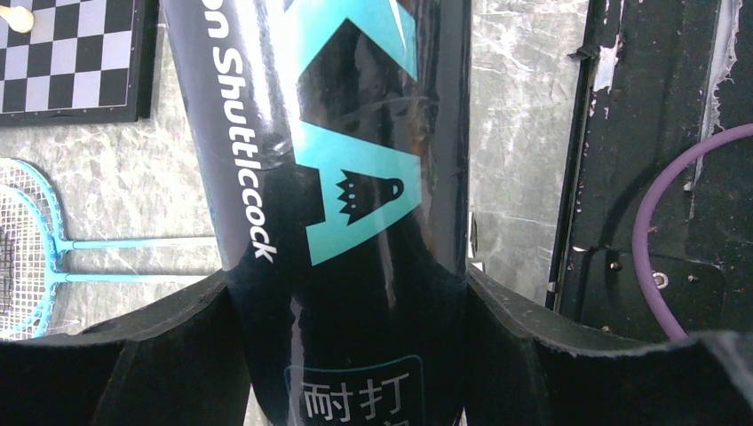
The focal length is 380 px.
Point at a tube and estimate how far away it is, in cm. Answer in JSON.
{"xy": [325, 82], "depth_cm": 6.4}
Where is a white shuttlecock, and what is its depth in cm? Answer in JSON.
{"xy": [22, 19], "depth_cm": 39.4}
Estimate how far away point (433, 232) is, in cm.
8.1
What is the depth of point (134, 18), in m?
0.357
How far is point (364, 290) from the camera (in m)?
0.079
